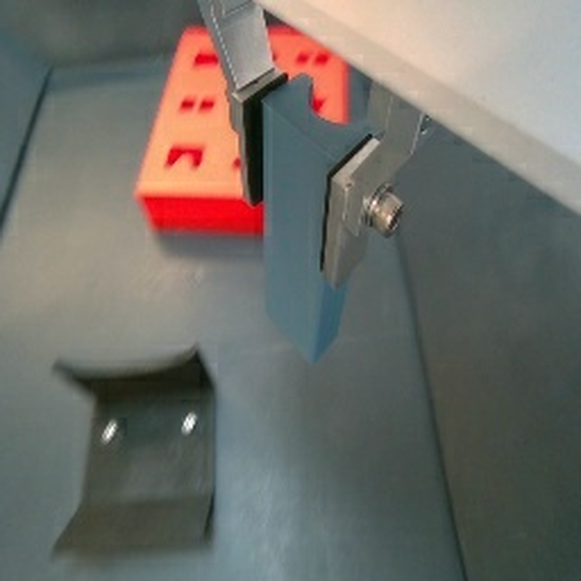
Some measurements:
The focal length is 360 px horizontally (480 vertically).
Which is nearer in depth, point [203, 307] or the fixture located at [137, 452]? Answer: The fixture located at [137, 452].
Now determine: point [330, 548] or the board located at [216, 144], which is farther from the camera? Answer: The board located at [216, 144].
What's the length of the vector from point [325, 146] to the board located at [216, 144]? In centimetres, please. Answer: About 32.1 centimetres.
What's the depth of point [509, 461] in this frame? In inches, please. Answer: About 10.6 inches.
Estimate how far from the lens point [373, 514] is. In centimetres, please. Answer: About 30.4 centimetres.
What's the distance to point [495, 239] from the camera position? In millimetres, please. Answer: About 314 millimetres.
